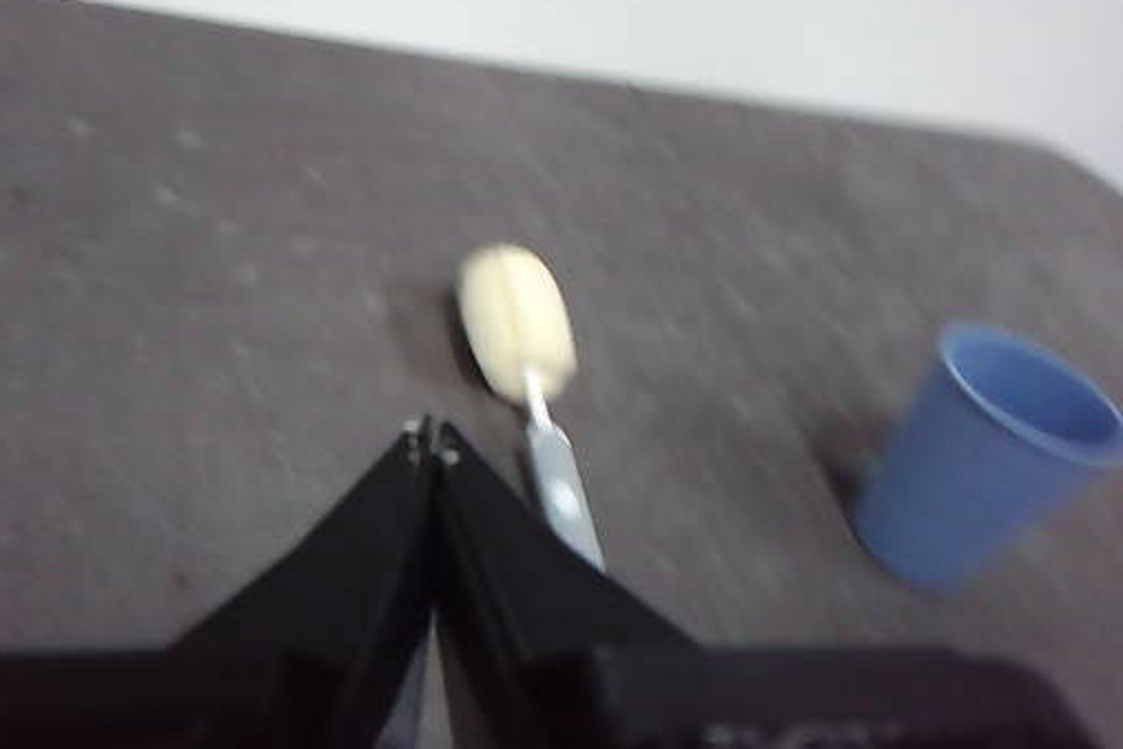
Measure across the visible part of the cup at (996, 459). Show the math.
Real size ≈ 12.3 cm
Edges: (921, 585), (1057, 357)
Size in pixels = √((1057 - 921)² + (585 - 357)²) = 265 px
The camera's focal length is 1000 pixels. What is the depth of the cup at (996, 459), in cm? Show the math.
Distance = focal length · real size / size in pixels = 1000 · 12.3 / 265 = 46.4 cm
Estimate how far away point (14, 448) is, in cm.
39.8
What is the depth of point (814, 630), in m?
0.434
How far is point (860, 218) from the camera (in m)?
0.801
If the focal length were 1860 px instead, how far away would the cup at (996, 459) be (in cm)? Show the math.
Distance = focal length · real size / size in pixels = 1860 · 12.3 / 265 = 86.3 cm
